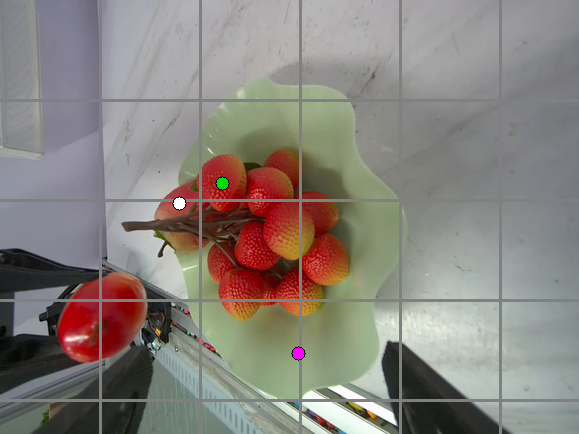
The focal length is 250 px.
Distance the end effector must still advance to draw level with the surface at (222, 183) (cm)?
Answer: 10.3cm
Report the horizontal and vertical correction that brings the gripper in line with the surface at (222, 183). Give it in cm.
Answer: 2.7cm to the left, 2.7cm up
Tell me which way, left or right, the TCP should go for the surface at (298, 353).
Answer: Right
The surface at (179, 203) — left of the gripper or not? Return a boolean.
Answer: True
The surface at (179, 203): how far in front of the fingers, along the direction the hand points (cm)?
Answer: 14.9cm
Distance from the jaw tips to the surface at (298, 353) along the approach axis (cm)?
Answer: 6.4cm
